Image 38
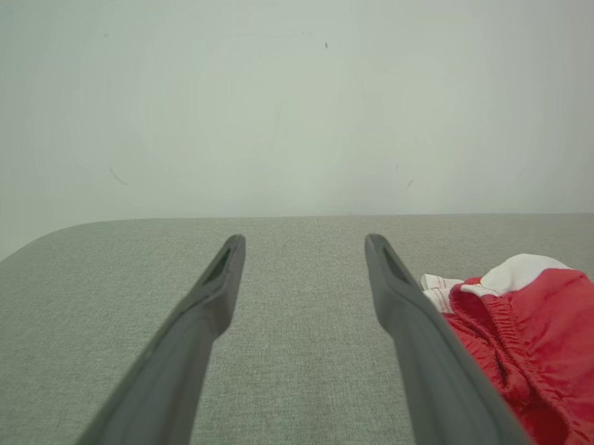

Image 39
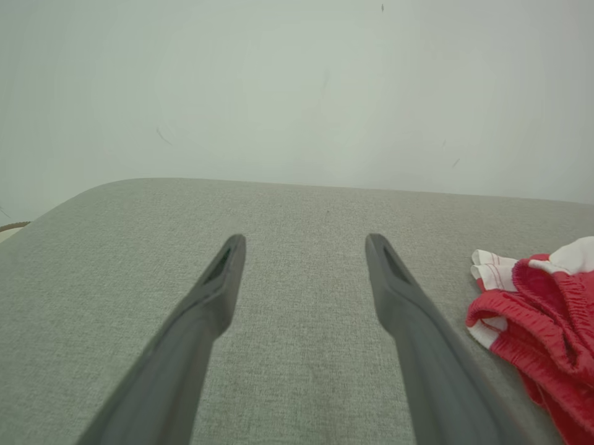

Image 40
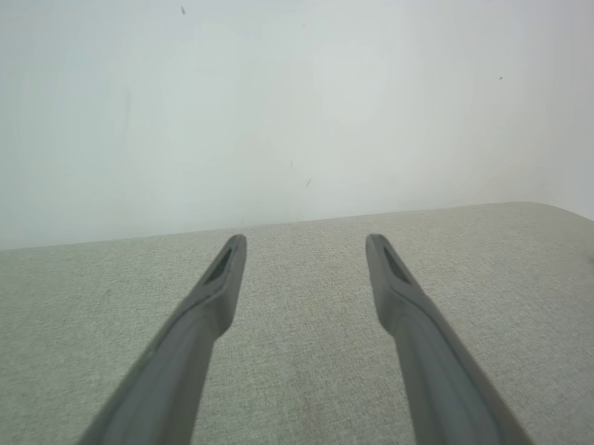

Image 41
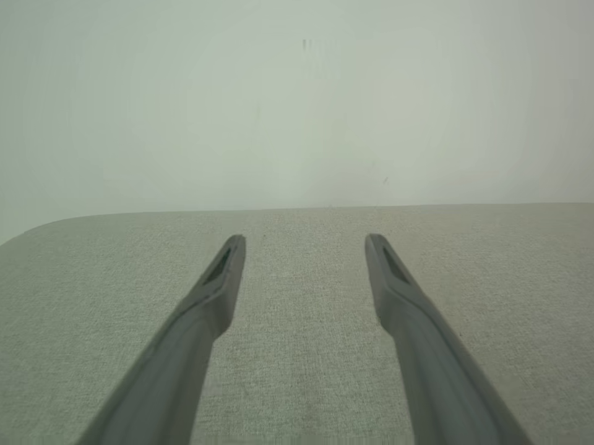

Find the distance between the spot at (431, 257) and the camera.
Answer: About 32.9 centimetres.
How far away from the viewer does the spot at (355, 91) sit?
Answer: About 50.8 centimetres.
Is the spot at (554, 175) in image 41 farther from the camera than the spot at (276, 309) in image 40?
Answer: Yes.
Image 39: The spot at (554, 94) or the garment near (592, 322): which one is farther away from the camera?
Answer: The spot at (554, 94).
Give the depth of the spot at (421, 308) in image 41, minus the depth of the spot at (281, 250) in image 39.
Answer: -20.3 centimetres.
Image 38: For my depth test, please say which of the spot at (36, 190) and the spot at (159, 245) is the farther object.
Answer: The spot at (36, 190).
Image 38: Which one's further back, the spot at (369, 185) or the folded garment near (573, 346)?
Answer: The spot at (369, 185).
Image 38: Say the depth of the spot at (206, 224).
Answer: About 41.7 centimetres.
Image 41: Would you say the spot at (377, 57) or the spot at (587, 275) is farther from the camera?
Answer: The spot at (377, 57).
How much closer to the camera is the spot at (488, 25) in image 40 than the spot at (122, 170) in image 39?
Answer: 15.2 centimetres.
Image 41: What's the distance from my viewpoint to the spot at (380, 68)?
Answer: About 49.3 centimetres.
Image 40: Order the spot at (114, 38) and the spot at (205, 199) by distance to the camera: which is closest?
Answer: The spot at (114, 38).
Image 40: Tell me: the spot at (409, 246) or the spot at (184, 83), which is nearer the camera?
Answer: The spot at (409, 246).
